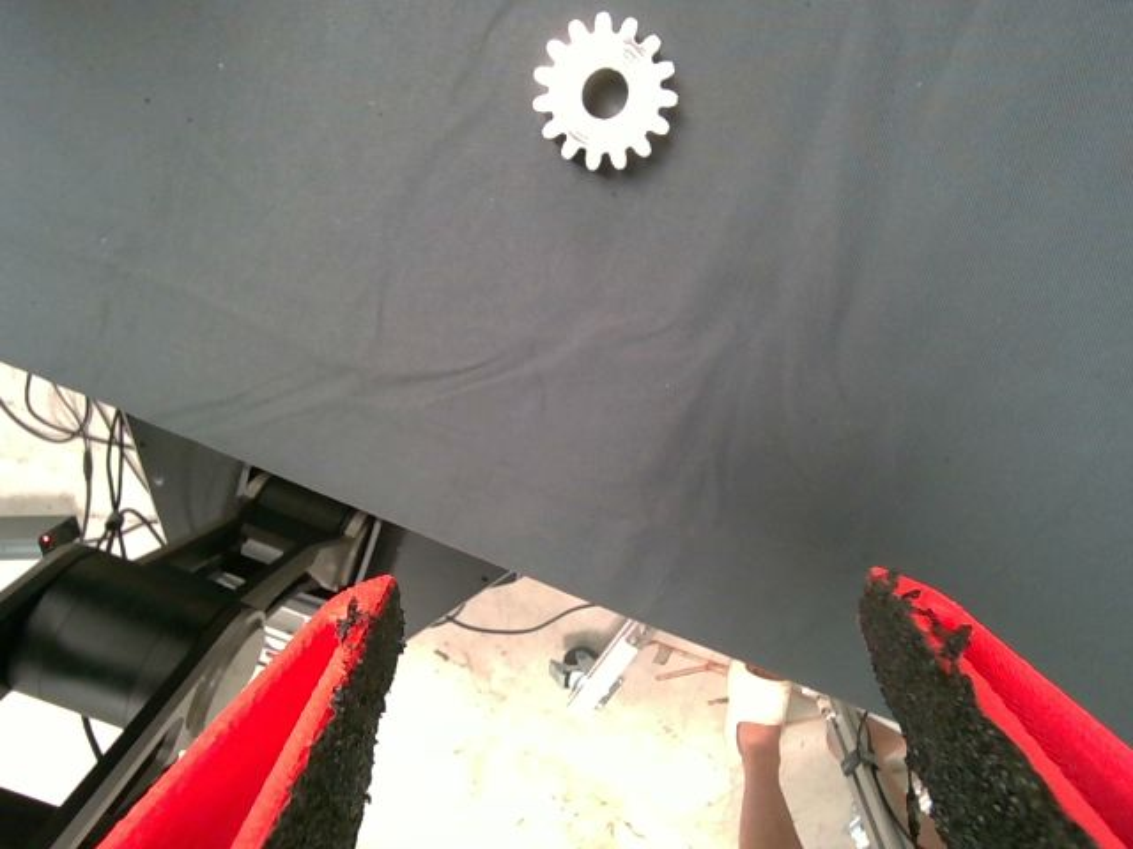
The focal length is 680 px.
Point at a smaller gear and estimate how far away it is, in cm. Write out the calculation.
Location: (604, 52)
Edge pixels: (538, 95), (665, 87)
Size in the image = sqrt((665 - 538)^2 + (95 - 87)^2) = 127 px
Physical size: about 4.8 cm
Depth = focal length * physical size / size in the image = 680 * 4.8 / 127 = 25.7 cm
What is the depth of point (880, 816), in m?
0.995
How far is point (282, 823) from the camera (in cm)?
6.1
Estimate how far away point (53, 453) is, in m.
1.333
